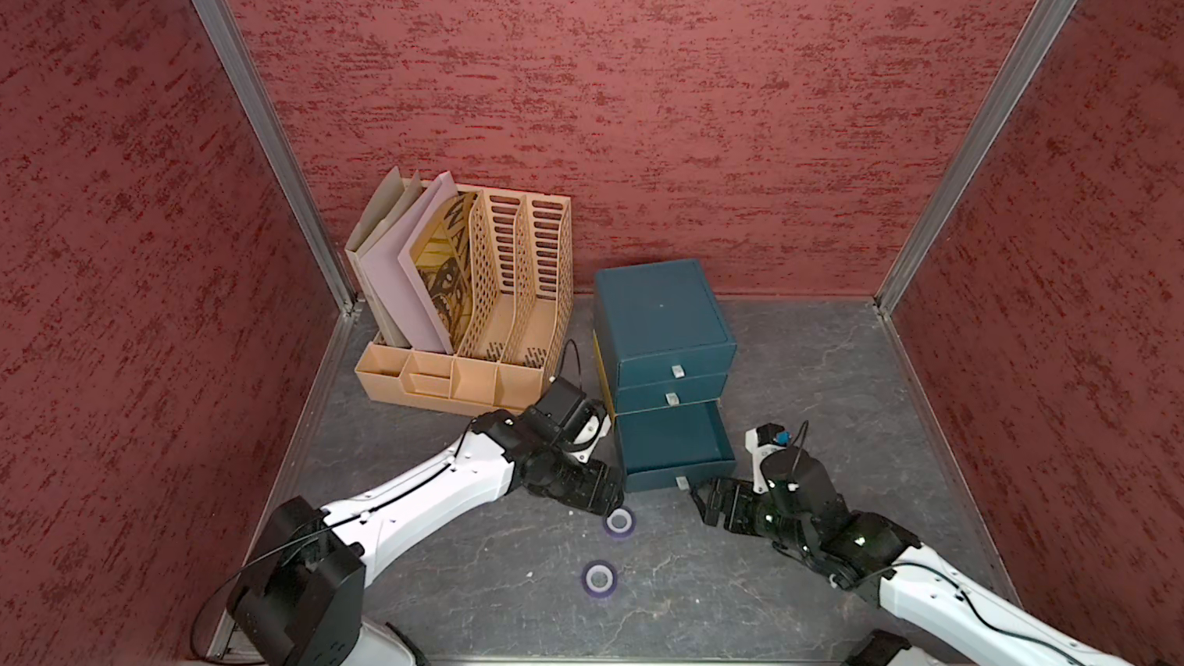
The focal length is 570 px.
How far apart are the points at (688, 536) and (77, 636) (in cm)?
77.2
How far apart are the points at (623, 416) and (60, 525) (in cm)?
71.6
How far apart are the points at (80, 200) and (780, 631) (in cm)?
102.9
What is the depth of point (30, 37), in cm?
56.2
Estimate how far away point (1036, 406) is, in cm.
85.9
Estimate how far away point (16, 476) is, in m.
0.552
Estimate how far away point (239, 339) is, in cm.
90.1
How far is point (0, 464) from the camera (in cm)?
53.7
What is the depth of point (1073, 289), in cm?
79.6
